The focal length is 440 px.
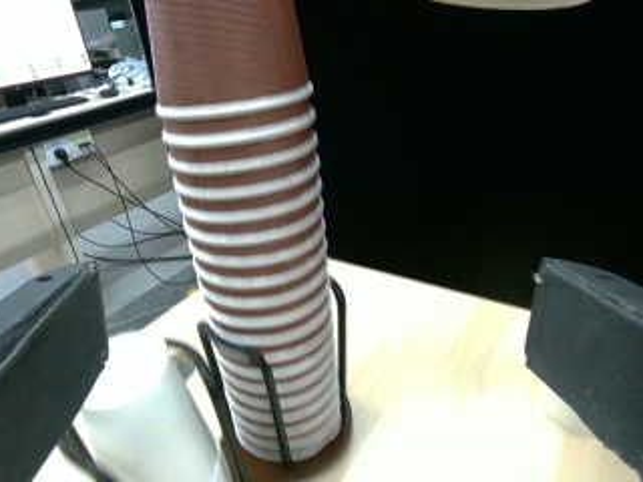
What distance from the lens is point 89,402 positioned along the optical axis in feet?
0.69

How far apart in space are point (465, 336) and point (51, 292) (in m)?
0.42

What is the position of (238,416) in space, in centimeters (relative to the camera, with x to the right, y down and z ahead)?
(-6.2, 12.9, 31.5)

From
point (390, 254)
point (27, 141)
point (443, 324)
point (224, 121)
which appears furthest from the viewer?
point (27, 141)

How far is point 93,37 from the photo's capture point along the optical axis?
3519 mm

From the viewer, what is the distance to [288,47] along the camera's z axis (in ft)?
0.70

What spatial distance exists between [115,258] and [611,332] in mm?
2163

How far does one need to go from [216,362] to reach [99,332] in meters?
0.25

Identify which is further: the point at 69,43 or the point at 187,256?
the point at 187,256

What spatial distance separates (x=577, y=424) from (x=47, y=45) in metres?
1.94

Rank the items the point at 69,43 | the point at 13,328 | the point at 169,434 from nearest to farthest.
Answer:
the point at 13,328 < the point at 169,434 < the point at 69,43

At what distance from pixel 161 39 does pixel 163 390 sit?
0.18m

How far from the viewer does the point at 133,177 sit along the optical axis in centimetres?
162.7

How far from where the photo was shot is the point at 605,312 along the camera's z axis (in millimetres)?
74

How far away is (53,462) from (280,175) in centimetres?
32.3

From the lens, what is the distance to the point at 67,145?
1.39 metres

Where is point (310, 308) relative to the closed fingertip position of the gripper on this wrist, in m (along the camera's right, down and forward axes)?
(-0.006, 0.034, 0.156)

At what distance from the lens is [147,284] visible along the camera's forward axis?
1801mm

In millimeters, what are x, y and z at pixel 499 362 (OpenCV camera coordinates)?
(158, 109, 407)

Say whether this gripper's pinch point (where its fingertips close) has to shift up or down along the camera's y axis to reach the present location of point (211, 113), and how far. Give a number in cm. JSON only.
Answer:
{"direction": "up", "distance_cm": 6.9}

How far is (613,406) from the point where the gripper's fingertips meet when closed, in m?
0.07

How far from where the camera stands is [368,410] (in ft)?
1.22

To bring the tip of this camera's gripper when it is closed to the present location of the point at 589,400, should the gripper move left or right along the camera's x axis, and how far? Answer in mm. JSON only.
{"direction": "right", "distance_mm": 46}

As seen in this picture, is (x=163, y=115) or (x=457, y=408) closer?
(x=163, y=115)

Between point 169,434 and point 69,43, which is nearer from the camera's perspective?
point 169,434

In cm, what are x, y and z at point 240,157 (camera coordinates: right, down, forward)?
(-4.1, -4.2, 21.7)

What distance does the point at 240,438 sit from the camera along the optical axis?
1.092 feet
